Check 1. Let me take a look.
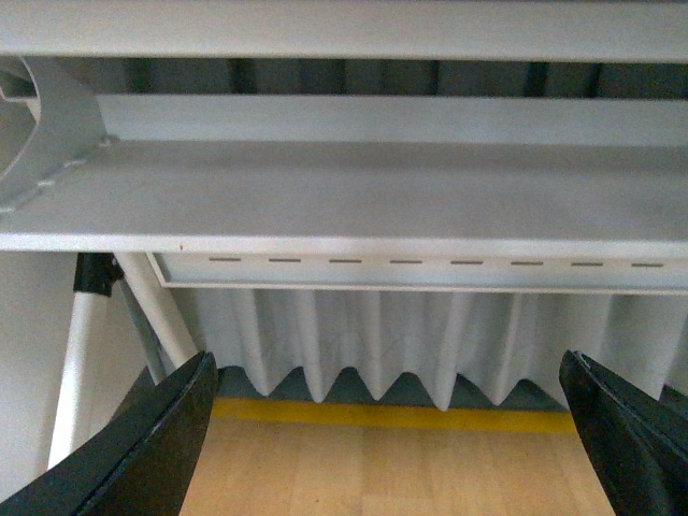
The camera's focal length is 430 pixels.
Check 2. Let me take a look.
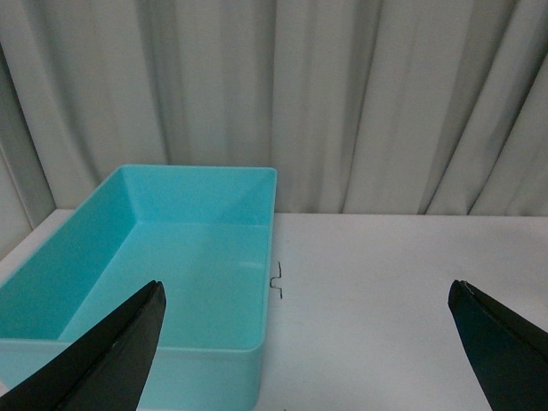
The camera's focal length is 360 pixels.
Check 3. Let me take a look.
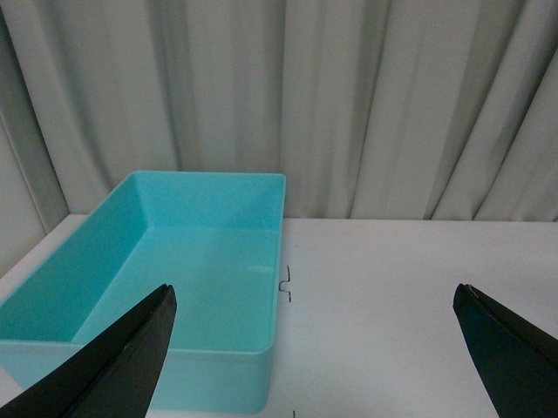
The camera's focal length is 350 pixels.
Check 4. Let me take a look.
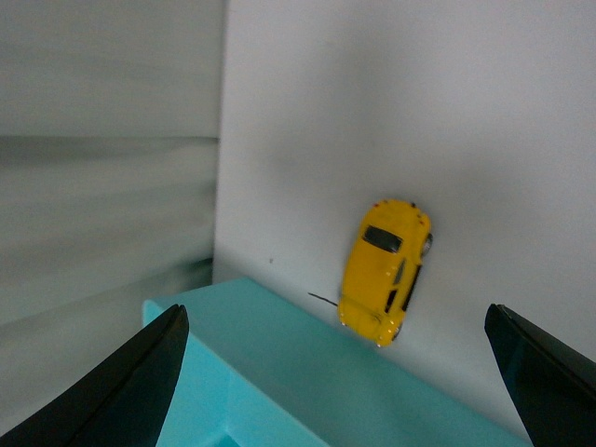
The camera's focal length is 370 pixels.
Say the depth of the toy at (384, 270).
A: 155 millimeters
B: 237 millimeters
B
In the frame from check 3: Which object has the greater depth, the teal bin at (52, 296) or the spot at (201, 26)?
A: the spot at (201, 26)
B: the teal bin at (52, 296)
A
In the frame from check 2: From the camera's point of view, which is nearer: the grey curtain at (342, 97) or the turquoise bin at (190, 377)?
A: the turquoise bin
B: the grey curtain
A
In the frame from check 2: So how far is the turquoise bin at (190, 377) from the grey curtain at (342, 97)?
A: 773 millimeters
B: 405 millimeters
B
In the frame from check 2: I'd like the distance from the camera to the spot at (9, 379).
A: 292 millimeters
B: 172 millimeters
A
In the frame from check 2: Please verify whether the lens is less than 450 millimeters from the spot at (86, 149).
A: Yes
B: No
B
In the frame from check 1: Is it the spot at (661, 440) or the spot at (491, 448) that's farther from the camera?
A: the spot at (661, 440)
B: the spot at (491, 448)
B
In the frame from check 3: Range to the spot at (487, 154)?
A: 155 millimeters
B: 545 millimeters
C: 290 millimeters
B
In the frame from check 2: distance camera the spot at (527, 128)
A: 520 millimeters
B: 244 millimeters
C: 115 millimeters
A
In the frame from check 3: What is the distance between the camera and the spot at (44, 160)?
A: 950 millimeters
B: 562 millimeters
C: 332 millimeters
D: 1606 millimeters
B
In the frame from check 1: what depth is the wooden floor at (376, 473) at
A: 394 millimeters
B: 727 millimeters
B
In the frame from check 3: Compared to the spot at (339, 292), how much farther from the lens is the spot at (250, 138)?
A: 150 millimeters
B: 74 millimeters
B
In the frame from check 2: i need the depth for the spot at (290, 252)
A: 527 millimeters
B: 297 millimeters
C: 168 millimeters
A
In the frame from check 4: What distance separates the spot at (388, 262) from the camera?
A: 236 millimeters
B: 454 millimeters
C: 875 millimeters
A
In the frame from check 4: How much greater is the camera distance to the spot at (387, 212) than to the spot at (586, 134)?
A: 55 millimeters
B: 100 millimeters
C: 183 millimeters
A
